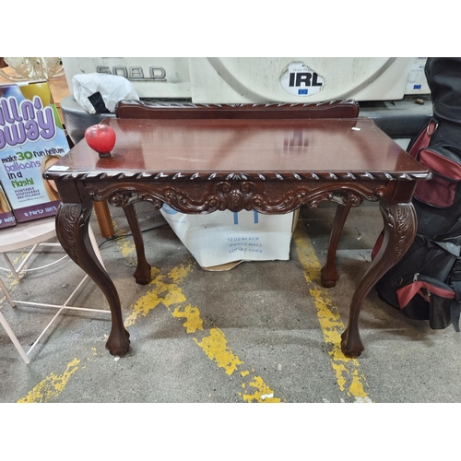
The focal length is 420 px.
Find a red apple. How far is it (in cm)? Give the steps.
Location: (100, 138)
Endpoints: (90, 126), (110, 154)
Apparent size = sqrt((110 - 90)**2 + (154 - 126)**2) = 34 px
Physical size ~ 8.5 cm
Depth = focal length * physical size / apparent size = 420 * 8.5 / 34 = 105.0 cm
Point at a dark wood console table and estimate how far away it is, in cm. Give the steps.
Location: (241, 182)
Endpoints: (44, 176), (429, 176)
Apparent size = 429 - 44 = 385 px
Physical size ~ 99.3 cm
Depth = focal length * physical size / apparent size = 420 * 99.3 / 385 = 108.3 cm
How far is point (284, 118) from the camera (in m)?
1.340
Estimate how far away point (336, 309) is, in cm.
150.3
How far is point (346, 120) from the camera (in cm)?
132.6
